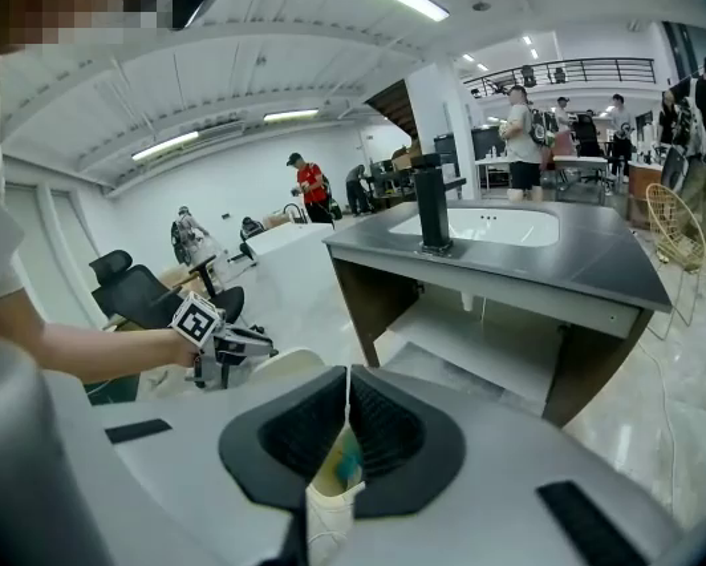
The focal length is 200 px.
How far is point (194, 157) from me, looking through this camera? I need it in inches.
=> Point (194, 157) sits about 125.9 in away.
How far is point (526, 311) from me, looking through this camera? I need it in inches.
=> Point (526, 311) sits about 25.7 in away.
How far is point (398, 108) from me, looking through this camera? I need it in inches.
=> Point (398, 108) sits about 154.6 in away.
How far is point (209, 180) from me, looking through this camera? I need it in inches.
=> Point (209, 180) sits about 147.0 in away.
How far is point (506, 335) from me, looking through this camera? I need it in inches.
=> Point (506, 335) sits about 28.7 in away.
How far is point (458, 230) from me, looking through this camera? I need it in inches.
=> Point (458, 230) sits about 24.2 in away.
